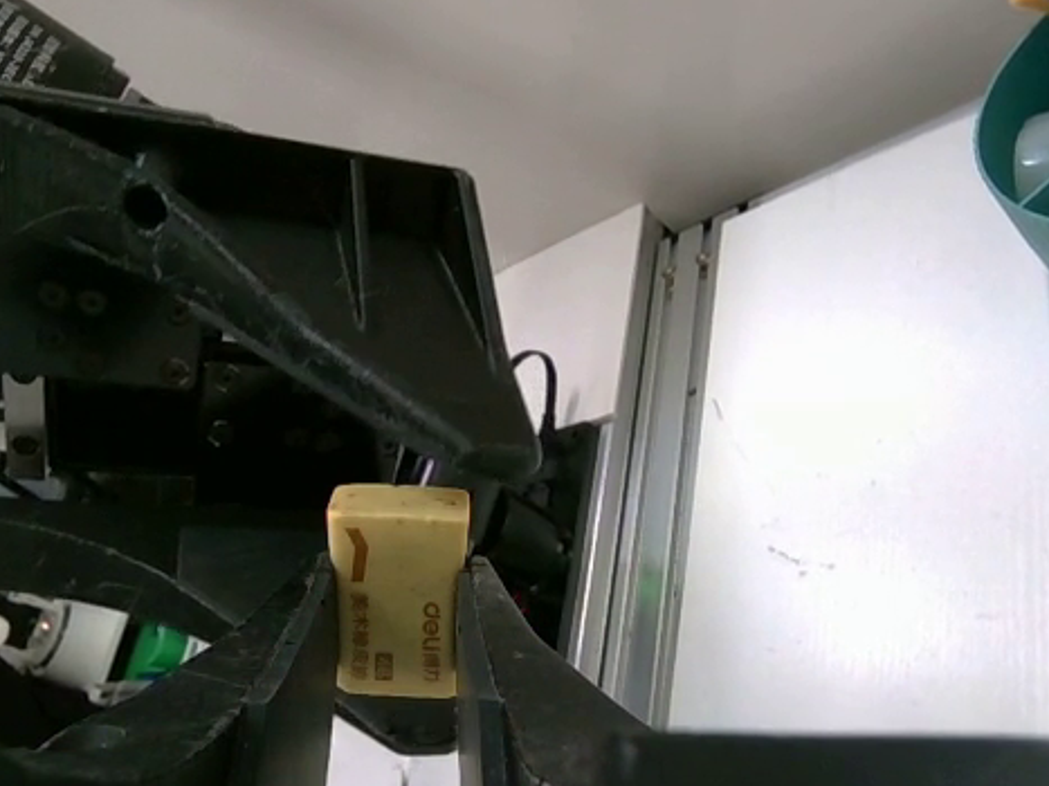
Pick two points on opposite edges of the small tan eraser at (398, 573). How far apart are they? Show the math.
Actual size ≈ 3.4 cm
Edges: (398, 488), (398, 695)
Apparent size = 695 − 488 = 207 px
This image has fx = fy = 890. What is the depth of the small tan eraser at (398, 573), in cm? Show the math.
Distance from the camera = focal length × actual size / apparent size = 890 × 3.4 / 207 = 14.6 cm
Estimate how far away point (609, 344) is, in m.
0.650
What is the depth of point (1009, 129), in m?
0.389
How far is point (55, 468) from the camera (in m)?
0.203
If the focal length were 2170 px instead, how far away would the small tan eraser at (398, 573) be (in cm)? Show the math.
Distance from the camera = focal length × actual size / apparent size = 2170 × 3.4 / 207 = 35.6 cm
